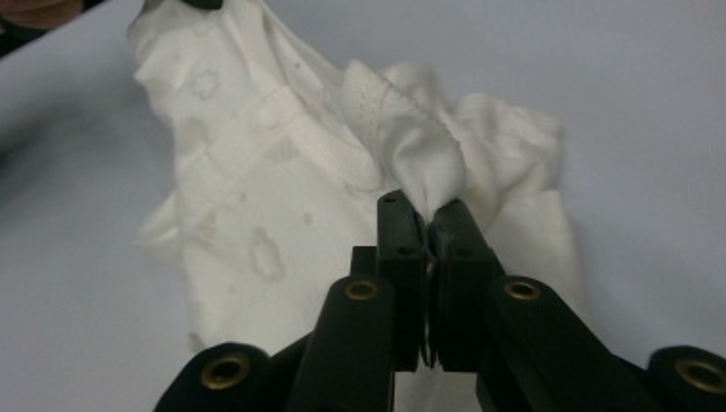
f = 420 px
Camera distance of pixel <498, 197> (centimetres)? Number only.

18.3

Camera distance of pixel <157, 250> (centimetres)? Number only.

23.3

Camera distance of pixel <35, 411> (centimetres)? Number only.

20.3

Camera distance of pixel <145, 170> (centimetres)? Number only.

27.9

